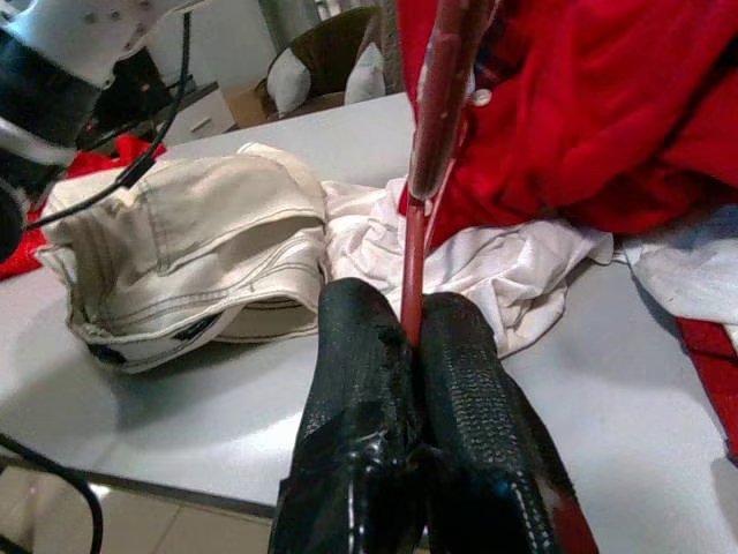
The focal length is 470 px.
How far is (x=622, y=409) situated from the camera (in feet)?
0.68

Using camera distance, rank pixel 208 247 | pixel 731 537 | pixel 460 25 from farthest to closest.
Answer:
pixel 208 247 → pixel 731 537 → pixel 460 25

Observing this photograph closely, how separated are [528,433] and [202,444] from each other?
250 millimetres

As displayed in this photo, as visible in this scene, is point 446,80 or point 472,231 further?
point 472,231

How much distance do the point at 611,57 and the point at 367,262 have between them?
20.8 centimetres

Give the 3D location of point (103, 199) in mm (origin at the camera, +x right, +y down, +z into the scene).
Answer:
(-198, -58, 348)

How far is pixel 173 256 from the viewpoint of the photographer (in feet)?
1.15

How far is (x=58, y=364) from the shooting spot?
0.38 meters

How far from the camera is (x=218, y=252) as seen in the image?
1.178ft

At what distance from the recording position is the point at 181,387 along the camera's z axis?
12.35 inches

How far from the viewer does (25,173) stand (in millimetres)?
266

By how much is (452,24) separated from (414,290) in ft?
0.15

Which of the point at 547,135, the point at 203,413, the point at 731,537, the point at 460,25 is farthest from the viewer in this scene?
the point at 203,413

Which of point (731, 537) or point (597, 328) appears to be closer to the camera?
point (731, 537)

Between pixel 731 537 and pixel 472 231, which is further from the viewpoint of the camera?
pixel 472 231

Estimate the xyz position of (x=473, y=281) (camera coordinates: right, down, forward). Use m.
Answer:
(0.060, 0.003, 0.262)

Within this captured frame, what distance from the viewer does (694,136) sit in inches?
8.17

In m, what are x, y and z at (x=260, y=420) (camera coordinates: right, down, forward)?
(-0.062, 0.084, 0.271)

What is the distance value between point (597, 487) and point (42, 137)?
330 millimetres

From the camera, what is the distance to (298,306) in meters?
0.34

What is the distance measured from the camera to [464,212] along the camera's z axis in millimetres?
287

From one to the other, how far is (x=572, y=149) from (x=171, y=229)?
0.947 ft

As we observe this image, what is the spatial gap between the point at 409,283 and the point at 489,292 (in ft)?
0.57
